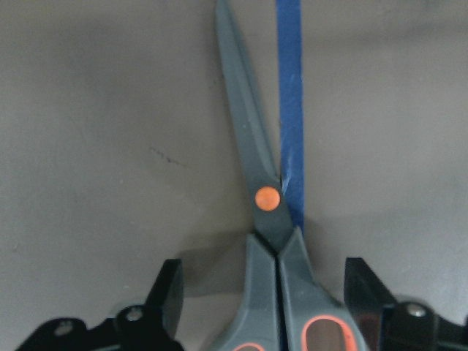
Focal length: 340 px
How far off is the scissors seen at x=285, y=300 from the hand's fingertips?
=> 2.0 cm.
